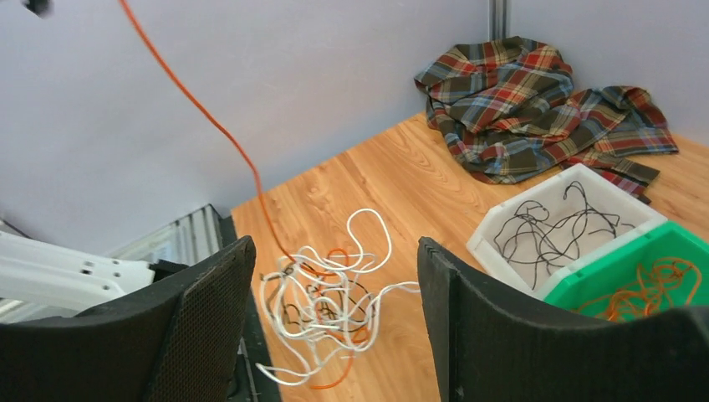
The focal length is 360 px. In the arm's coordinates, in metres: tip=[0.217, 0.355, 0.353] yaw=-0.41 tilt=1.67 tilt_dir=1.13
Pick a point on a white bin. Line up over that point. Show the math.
White bin: pixel (488, 244)
Going straight down, the gripper lands: below the picture
Error right in the picture ≈ 0.118 m
Error up in the picture ≈ 0.204 m
Picture right, in the arm's axes = (cos(yaw), sin(yaw)) = (cos(-0.41), sin(-0.41)) = (0.917, -0.399)
Picture up, in the arm's axes = (-sin(yaw), cos(yaw)) = (0.399, 0.917)
Move = error right × picture right + error up × picture up = 0.118 × (0.917, -0.399) + 0.204 × (0.399, 0.917) = (0.190, 0.140) m
Target = tip + move = (0.217, 0.355) + (0.190, 0.140) = (0.407, 0.495) m
Length of the move = √(0.190² + 0.140²) = 0.236 m
Lined up already (within 0.02 m)? 0.236 ≥ 0.02, so no
